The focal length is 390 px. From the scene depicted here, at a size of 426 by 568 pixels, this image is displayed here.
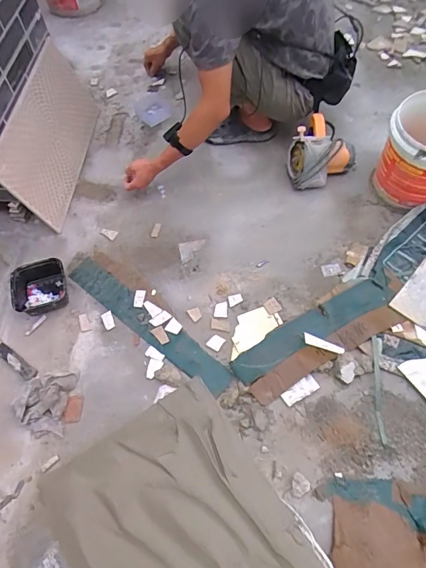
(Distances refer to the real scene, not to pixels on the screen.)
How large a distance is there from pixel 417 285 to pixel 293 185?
516 millimetres

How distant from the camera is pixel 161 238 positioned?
1.306m

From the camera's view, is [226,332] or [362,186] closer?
[226,332]

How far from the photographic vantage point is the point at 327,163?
129.8cm

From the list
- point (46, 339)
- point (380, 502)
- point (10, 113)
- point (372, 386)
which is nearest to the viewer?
point (380, 502)

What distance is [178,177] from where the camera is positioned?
1.448 metres

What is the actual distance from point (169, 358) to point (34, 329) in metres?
0.420

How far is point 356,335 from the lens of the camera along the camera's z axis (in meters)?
1.058

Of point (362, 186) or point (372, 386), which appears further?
point (362, 186)

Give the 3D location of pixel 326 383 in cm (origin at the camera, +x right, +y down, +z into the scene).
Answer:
(29.4, 25.7, 101.6)

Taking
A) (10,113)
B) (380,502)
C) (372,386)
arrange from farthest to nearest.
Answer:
(10,113) > (372,386) > (380,502)

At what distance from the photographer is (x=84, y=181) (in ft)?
4.858

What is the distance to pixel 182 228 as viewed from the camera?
1.367 meters

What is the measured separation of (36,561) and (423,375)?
101.1 centimetres

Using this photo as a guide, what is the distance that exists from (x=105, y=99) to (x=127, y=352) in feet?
4.756

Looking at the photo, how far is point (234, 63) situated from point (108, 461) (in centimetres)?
111.6

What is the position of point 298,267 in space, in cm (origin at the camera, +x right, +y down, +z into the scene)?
(26.2, -5.1, 119.3)

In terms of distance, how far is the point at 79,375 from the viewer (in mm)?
1062

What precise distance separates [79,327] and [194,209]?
0.562 metres

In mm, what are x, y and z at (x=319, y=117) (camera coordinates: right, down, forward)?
(357, -555, 1307)

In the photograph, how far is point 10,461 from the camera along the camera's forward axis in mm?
968

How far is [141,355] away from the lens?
1.078 meters

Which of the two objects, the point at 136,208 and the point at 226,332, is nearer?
the point at 226,332
